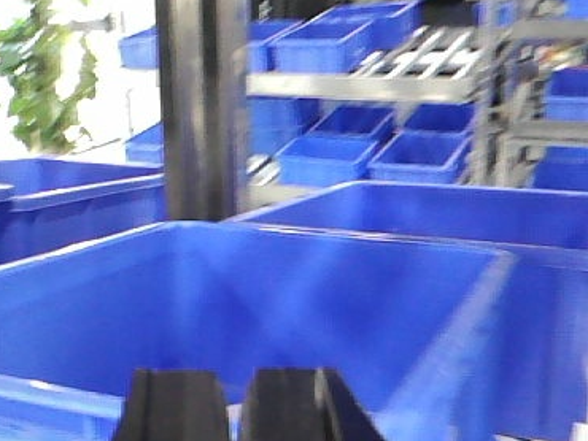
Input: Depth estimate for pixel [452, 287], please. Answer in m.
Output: 0.667 m
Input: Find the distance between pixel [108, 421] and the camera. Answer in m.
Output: 0.318 m
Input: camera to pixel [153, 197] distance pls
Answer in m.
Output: 1.093 m
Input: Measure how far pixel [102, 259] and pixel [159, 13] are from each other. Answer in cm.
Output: 37.1 cm
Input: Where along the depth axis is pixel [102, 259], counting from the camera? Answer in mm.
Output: 638 mm
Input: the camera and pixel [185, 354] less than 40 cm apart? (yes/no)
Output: no
